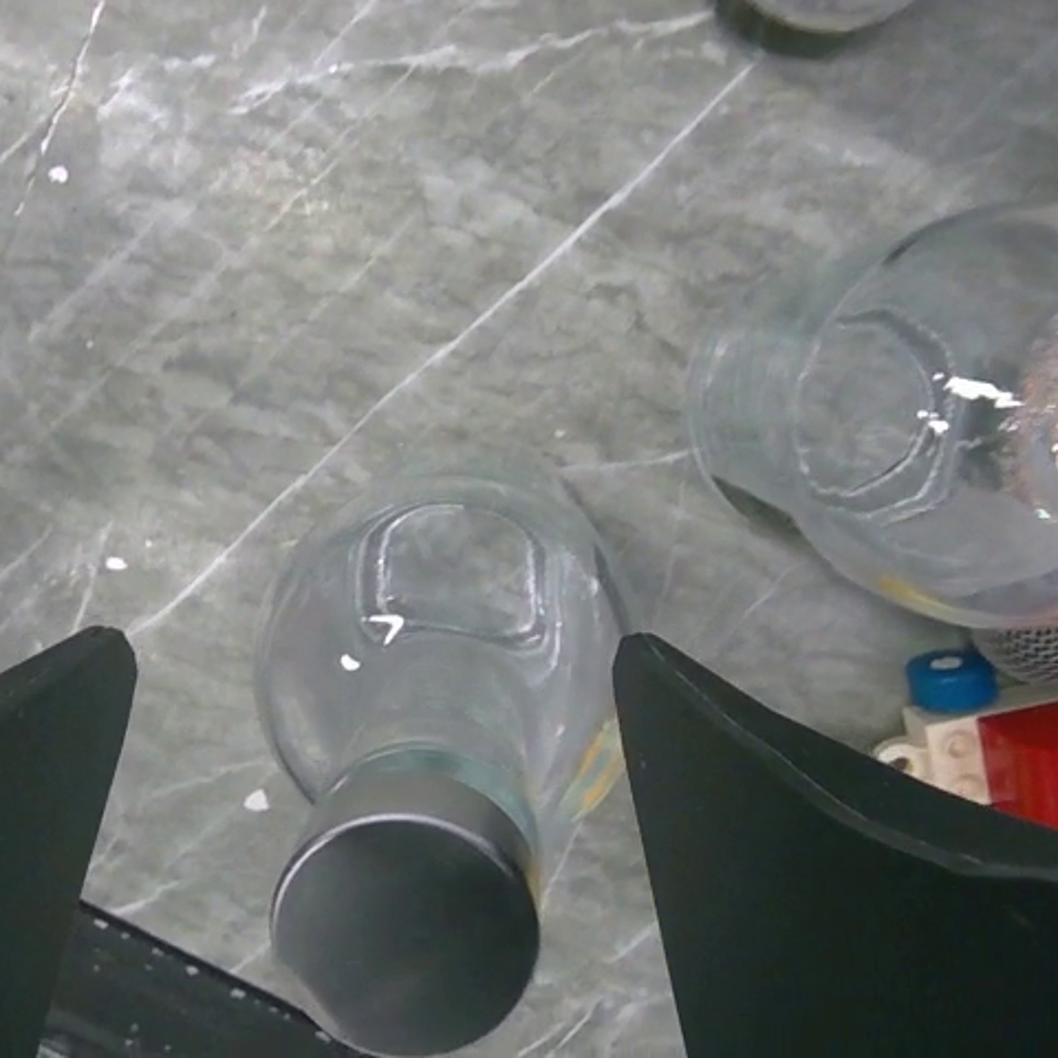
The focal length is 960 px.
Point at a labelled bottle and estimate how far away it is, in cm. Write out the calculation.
Position in the image: (1006, 397)
Edge pixels: (1003, 210), (1003, 627)
Size in the image = 627 - 210 = 417 px
True size ~ 8.8 cm
Distance from the camera = focal length * true size / size in the image = 960 * 8.8 / 417 = 20.3 cm
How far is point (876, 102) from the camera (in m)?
0.317
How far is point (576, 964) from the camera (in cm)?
37.2
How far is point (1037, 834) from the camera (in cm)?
7.4
